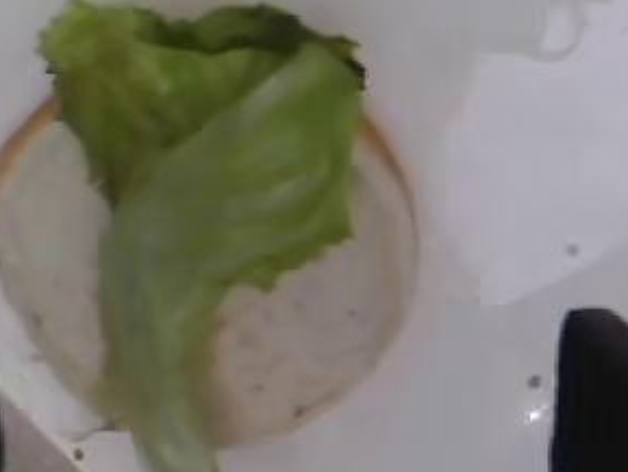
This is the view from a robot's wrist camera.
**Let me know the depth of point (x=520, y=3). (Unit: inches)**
Roughly 8.5 inches

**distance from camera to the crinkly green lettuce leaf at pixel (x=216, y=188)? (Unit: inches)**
Roughly 7.6 inches

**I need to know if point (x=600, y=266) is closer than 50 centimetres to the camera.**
Yes

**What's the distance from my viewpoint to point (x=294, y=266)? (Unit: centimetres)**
Roughly 20.9 centimetres

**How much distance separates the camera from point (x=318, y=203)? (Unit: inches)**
Roughly 7.7 inches

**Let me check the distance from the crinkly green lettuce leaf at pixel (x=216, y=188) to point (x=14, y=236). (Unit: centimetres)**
Roughly 6.5 centimetres

